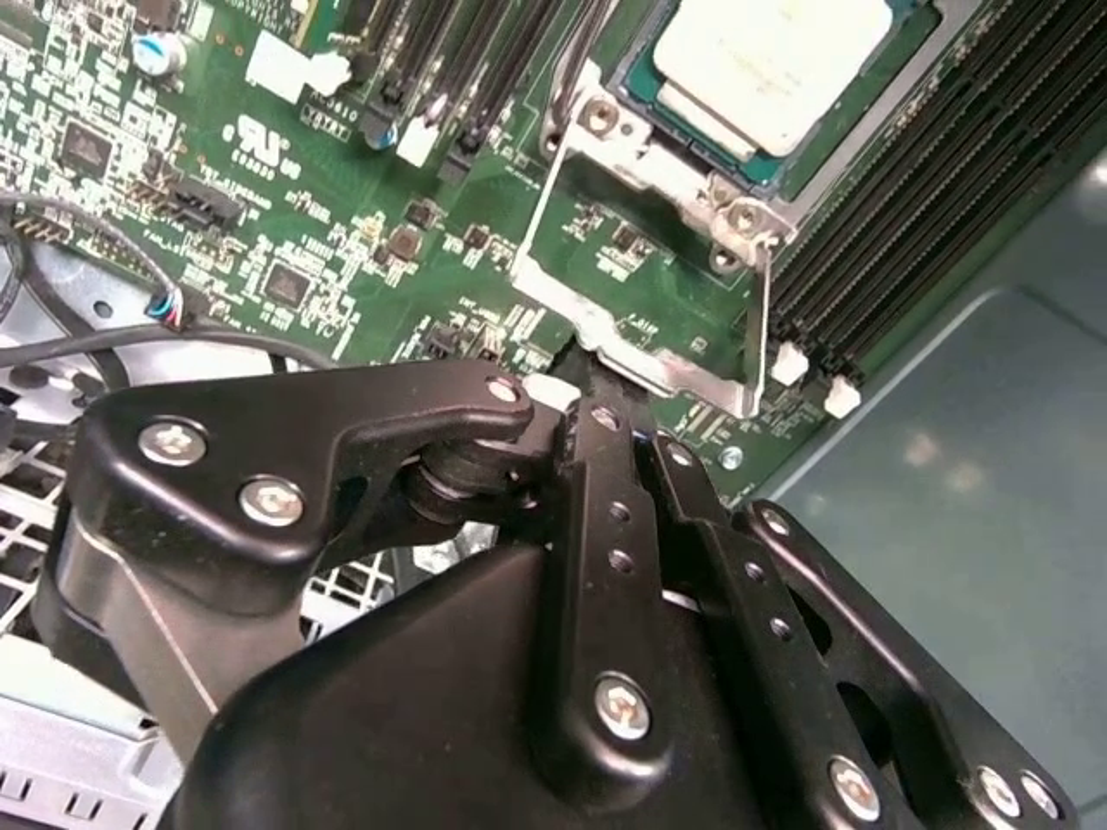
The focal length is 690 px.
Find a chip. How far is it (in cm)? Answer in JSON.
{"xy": [87, 151], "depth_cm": 17.6}
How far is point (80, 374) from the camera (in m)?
0.230
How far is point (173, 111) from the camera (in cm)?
17.1
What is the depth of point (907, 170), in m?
0.176
